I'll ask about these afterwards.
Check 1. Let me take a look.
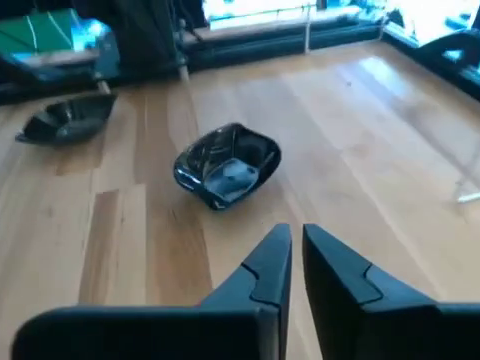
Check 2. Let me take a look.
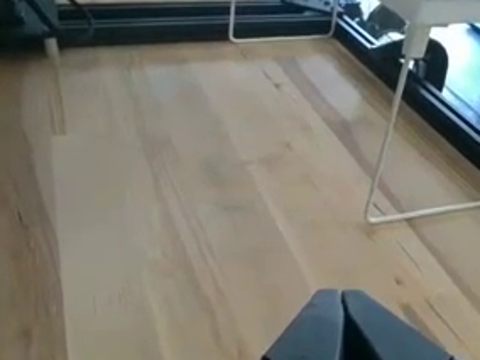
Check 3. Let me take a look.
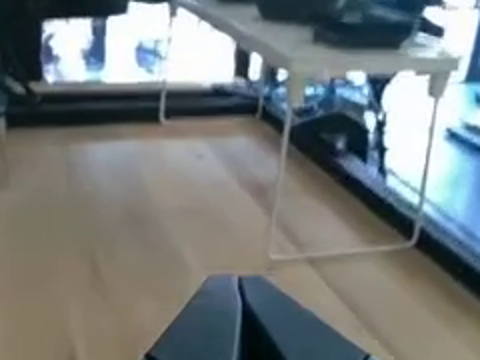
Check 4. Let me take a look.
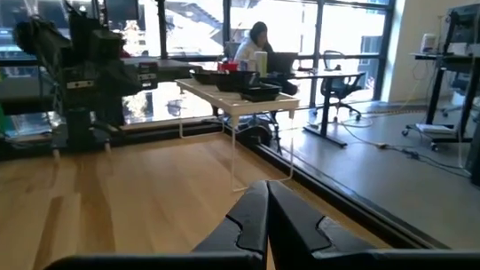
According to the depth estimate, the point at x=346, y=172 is 261 cm from the camera.
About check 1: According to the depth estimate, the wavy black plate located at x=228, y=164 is 27 cm from the camera.
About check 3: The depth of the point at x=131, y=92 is 80 cm.
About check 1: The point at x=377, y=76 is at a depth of 41 cm.
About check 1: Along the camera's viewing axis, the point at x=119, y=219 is 27 cm out.
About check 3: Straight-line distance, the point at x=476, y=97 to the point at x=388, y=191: 351 cm.
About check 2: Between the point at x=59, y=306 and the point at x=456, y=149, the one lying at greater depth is the point at x=456, y=149.
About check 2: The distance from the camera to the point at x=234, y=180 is 40 cm.
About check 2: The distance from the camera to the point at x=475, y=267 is 33 cm.
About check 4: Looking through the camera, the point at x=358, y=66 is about 439 cm away.
